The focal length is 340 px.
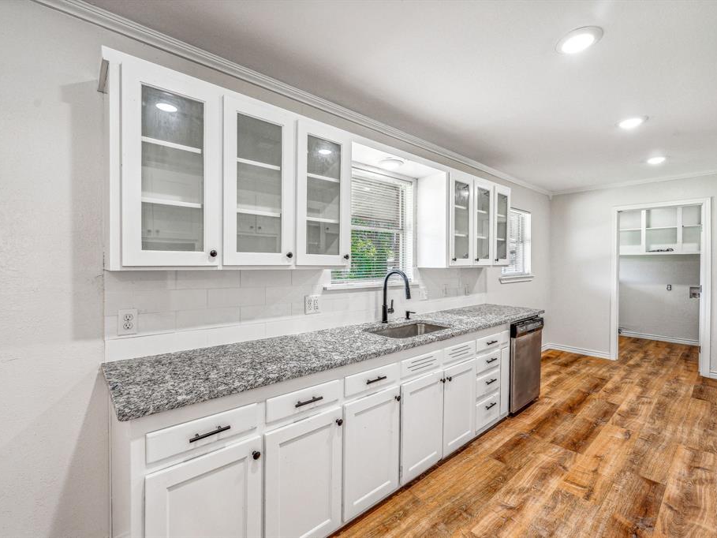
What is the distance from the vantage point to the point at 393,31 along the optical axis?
1.73 metres

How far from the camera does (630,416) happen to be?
10.6 ft

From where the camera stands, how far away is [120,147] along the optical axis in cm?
142

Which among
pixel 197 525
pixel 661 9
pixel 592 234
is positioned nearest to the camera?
pixel 197 525

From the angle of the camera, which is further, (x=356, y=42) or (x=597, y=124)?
(x=597, y=124)

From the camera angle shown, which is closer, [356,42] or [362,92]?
[356,42]

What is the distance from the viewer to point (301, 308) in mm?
2344

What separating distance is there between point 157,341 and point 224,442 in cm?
71

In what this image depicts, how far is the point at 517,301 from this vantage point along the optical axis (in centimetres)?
475

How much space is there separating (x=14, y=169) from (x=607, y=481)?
3705 mm

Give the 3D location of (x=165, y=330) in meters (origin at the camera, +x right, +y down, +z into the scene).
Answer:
(-1.00, 0.32, 1.79)

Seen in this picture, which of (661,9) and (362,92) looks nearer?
(661,9)

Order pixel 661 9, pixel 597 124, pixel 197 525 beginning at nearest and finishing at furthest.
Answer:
pixel 197 525 → pixel 661 9 → pixel 597 124

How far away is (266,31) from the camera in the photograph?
5.71ft

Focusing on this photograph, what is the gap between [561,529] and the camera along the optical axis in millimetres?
1857

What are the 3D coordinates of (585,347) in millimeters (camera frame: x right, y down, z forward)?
(3475, 1200, 5196)

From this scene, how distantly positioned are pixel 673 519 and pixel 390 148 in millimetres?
2845

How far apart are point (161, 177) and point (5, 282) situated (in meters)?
0.77

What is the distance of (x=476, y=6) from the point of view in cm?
155

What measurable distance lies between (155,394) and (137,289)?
2.24 ft

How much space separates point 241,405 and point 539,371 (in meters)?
3.19

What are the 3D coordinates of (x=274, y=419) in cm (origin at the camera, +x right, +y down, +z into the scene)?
(-37, 66, 151)

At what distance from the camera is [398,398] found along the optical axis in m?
2.06
